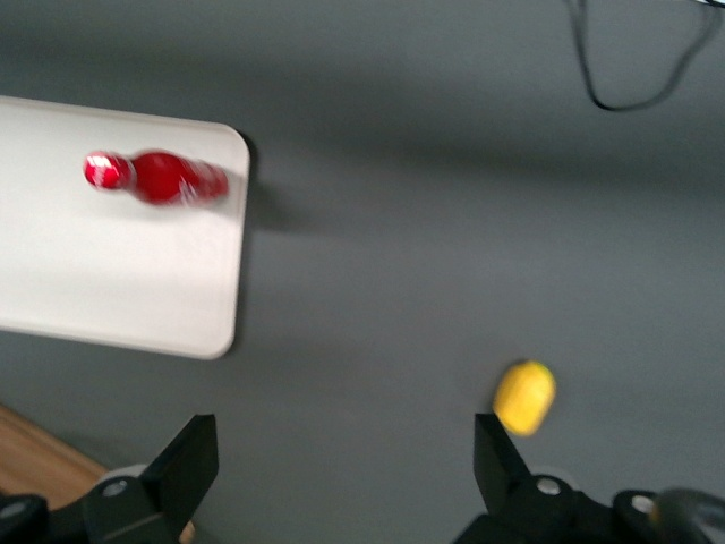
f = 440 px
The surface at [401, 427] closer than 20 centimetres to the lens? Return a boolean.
False
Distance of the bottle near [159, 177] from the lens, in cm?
Depth: 36.3 centimetres.
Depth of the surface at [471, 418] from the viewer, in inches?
20.5 inches or so.
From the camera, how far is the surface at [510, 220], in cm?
Roughly 49.1 centimetres from the viewpoint.
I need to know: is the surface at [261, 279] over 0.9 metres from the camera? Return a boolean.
False
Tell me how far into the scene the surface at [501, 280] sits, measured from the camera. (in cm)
It's about 49.9 centimetres away.
